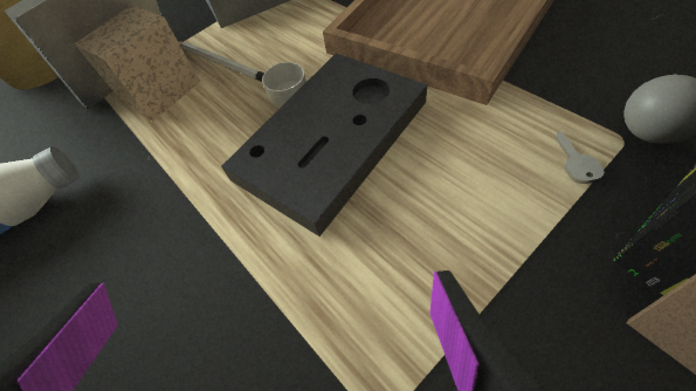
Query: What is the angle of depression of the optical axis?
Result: 57 degrees
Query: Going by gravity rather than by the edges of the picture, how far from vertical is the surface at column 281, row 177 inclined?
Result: 90 degrees
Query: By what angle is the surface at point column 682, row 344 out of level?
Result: 73 degrees
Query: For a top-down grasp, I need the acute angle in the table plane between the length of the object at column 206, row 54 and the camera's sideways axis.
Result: 34 degrees
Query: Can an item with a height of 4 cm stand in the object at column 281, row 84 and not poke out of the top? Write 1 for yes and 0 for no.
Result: 0
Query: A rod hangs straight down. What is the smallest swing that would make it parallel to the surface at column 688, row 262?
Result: 0 degrees
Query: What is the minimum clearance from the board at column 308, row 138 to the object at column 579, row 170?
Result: 9 cm
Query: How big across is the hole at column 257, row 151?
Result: 1 cm
